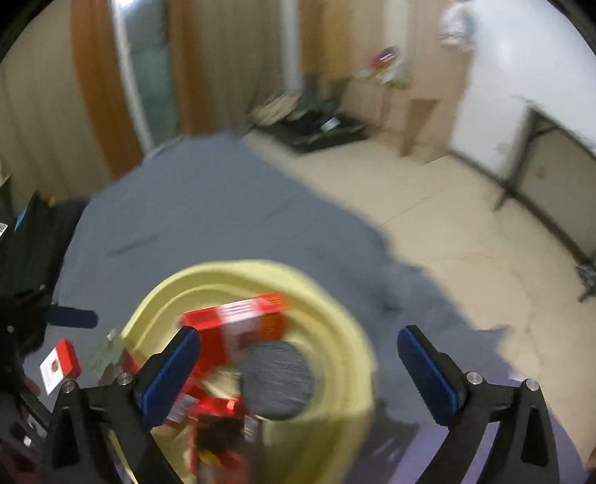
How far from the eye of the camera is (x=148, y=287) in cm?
31.5

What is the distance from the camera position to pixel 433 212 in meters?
1.06

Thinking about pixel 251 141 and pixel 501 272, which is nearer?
pixel 501 272

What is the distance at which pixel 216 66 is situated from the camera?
4.121 ft

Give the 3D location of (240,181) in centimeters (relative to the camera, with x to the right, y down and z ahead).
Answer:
(-11.2, -11.9, 46.0)

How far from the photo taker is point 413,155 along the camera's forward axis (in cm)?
141.3

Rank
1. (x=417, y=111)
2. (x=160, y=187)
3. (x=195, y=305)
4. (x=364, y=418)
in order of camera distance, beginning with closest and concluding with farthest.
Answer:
(x=364, y=418), (x=195, y=305), (x=160, y=187), (x=417, y=111)

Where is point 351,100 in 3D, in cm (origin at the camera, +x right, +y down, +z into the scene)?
(39.8, -106.4, 158.5)

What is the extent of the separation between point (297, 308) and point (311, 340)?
3.8 cm

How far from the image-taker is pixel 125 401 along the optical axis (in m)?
0.05

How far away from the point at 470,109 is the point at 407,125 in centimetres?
53.9

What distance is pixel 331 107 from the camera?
1.52 meters

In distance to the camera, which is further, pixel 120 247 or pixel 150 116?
pixel 150 116

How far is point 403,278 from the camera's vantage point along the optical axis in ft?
0.92

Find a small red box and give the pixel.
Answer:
(59,364)

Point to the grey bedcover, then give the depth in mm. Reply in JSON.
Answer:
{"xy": [202, 225], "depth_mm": 389}

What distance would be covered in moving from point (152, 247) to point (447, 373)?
0.43 metres

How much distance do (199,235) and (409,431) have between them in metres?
0.40

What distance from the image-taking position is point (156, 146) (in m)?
1.47
